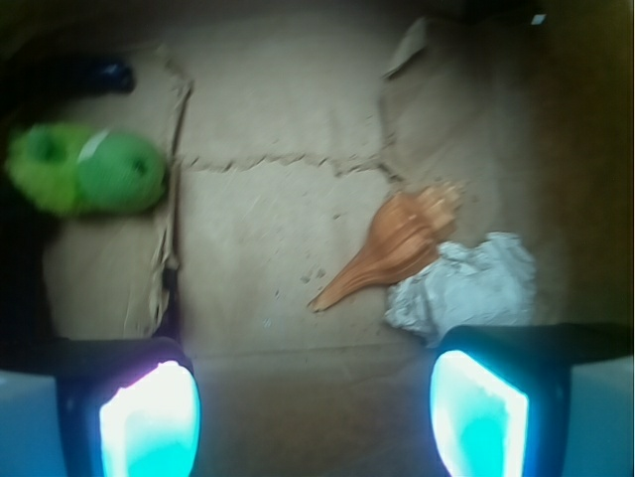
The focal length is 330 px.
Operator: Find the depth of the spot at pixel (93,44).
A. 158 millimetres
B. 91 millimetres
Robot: A. 158 millimetres
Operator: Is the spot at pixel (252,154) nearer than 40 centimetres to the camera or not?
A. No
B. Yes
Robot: B. Yes
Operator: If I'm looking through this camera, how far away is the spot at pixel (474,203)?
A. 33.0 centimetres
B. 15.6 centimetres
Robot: B. 15.6 centimetres
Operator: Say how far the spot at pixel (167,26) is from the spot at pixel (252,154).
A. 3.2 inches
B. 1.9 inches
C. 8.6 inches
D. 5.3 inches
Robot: A. 3.2 inches
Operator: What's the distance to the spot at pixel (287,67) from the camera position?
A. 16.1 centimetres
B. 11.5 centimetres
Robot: A. 16.1 centimetres
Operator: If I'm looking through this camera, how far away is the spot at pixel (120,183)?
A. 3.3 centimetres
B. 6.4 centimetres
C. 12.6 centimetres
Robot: C. 12.6 centimetres
